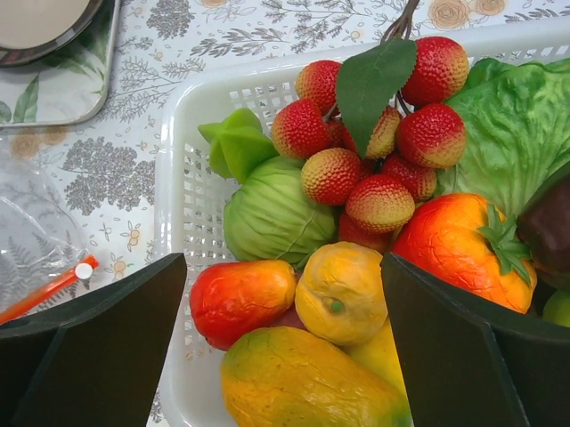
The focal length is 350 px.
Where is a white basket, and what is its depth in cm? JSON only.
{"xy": [191, 199], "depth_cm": 27.4}
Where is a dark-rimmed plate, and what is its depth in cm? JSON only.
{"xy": [20, 55], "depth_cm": 39.8}
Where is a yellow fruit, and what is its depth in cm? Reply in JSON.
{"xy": [339, 294], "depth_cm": 19.2}
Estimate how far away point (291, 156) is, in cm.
23.3
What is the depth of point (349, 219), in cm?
23.7
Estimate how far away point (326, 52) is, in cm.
25.3
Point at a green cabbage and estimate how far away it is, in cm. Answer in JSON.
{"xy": [272, 221], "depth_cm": 24.0}
